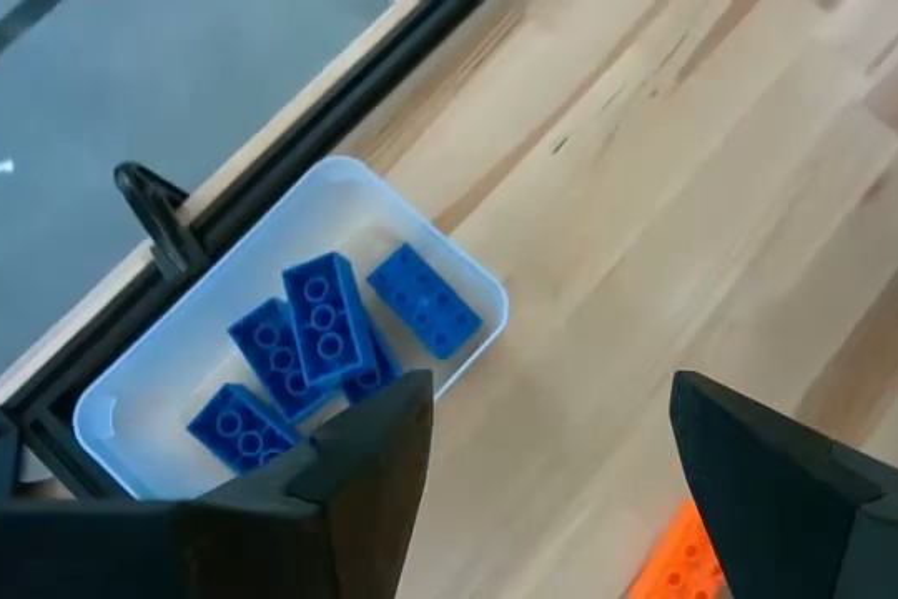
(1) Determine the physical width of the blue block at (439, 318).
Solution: About 31 mm.
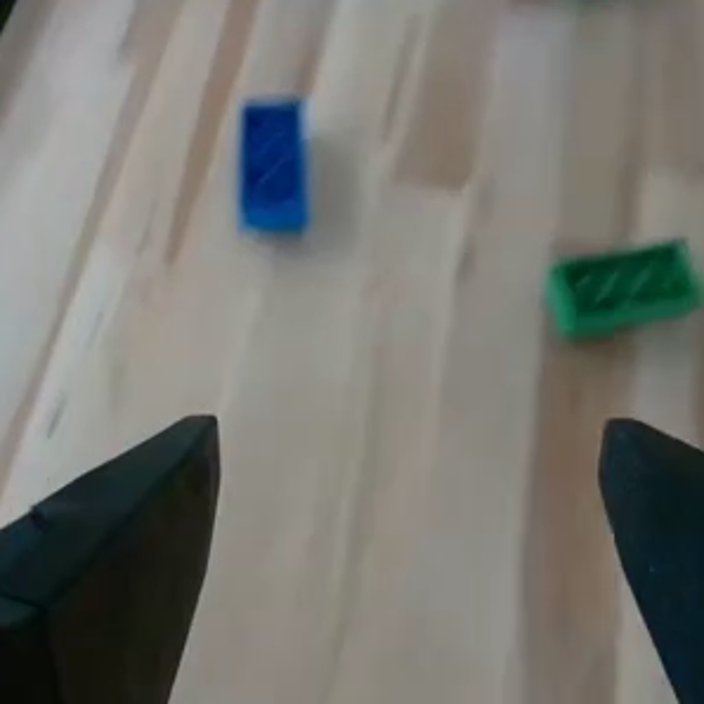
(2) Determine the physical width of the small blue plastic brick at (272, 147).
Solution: About 31 mm.
